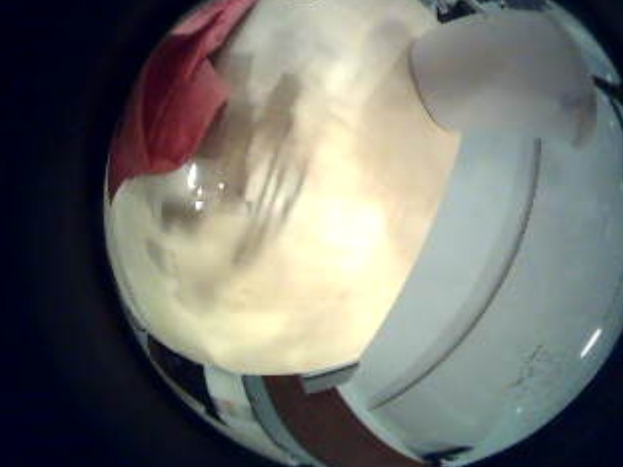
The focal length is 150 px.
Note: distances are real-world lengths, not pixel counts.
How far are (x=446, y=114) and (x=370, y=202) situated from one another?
5.98 inches

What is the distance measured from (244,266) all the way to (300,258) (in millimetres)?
57

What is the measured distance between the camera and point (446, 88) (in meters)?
0.062

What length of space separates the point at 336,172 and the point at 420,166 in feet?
0.399

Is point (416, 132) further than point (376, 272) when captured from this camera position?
No

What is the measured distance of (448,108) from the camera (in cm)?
8.0

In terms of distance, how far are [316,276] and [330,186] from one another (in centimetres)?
10.3

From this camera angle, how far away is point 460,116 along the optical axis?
0.077m

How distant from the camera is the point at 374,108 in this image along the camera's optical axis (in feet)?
0.354

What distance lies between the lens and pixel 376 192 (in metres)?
0.150

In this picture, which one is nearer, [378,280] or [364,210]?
[364,210]

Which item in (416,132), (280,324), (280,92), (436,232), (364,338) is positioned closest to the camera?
(280,92)

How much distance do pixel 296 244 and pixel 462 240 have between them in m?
0.671

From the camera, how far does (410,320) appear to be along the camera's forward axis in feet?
2.069

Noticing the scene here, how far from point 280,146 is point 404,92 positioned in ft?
0.501

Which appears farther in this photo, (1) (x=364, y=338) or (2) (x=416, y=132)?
(1) (x=364, y=338)

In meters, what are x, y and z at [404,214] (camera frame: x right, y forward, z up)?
(0.122, 0.173, 0.023)

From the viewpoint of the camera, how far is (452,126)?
101 millimetres

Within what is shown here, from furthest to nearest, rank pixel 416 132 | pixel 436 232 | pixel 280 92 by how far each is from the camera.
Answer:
pixel 436 232 → pixel 416 132 → pixel 280 92

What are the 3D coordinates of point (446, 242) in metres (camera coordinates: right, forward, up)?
(0.574, 0.483, -0.068)

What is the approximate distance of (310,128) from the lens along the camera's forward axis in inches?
4.40

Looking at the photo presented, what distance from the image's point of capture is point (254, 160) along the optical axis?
117mm

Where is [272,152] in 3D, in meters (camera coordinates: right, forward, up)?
(-0.036, 0.116, 0.063)
